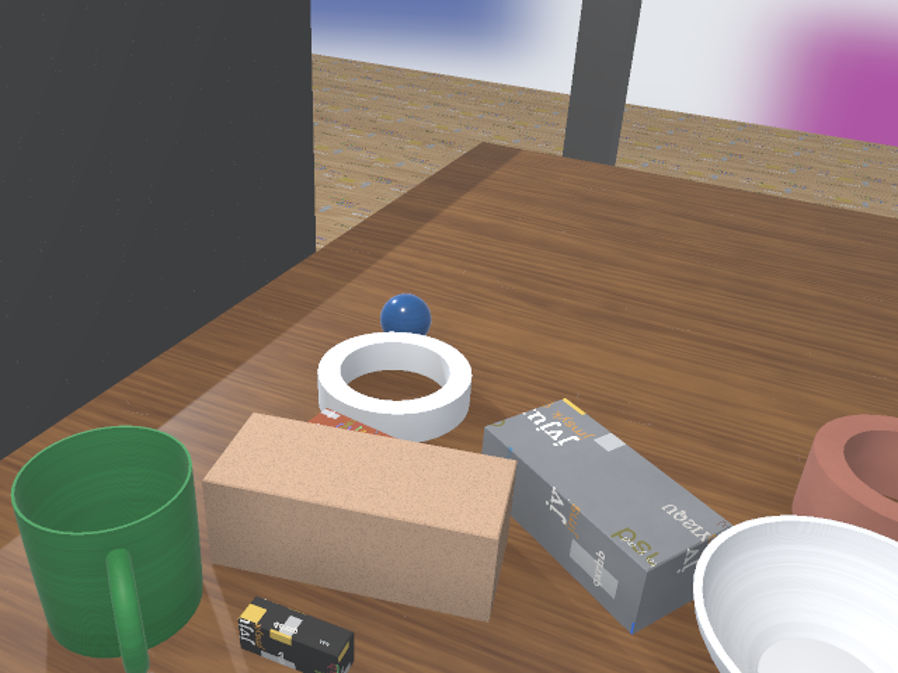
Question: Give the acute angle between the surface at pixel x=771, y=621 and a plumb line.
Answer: 48 deg.

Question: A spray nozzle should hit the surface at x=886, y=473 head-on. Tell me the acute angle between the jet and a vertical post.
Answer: 90 deg.

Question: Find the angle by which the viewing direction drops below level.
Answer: 30 deg.

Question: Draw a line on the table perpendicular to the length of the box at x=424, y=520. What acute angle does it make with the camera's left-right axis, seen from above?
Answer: 80 deg.

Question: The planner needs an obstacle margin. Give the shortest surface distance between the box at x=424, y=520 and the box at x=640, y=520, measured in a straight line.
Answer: 1.3 cm.

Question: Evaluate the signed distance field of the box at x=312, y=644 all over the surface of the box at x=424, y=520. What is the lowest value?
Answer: 3.1 cm.

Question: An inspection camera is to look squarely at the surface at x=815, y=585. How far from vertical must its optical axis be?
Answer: 47 deg.

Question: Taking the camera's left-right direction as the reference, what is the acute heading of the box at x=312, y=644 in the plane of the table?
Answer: 21 deg.

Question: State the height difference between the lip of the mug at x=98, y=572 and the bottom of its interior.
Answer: 7.2 cm.

